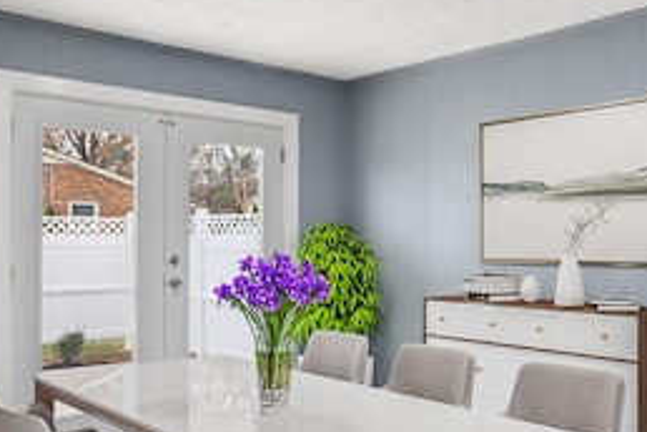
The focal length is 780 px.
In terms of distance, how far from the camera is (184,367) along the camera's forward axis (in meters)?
3.25

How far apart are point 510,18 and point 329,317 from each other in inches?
89.6

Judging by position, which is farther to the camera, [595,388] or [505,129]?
[505,129]

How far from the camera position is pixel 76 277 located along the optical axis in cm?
458

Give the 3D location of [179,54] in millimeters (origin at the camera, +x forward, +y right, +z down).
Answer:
(5014, -903, -1009)

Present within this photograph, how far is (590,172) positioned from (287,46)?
1.98m

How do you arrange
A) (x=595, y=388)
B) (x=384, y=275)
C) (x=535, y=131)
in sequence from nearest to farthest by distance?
(x=595, y=388) → (x=535, y=131) → (x=384, y=275)

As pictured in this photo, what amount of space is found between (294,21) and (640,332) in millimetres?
2431

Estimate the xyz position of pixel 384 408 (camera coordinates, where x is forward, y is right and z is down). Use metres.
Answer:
(2.48, 0.20, 0.62)

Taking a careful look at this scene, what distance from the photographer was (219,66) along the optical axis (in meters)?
5.23

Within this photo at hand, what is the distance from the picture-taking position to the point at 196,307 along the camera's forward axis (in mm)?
5057

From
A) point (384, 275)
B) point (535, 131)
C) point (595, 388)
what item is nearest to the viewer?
point (595, 388)

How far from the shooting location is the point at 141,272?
15.9 feet

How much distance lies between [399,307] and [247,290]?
3176 mm

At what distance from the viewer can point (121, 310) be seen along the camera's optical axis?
477 centimetres

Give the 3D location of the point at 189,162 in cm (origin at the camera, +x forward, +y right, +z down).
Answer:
(508, -86, -34)

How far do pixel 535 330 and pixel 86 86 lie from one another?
2.87 metres

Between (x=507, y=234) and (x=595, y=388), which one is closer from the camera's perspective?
(x=595, y=388)

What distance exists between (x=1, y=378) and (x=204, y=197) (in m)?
1.66

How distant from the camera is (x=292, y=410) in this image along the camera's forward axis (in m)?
2.47

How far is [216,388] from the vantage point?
2.84m

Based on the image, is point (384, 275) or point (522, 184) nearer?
point (522, 184)

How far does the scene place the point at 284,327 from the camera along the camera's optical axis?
2519 mm
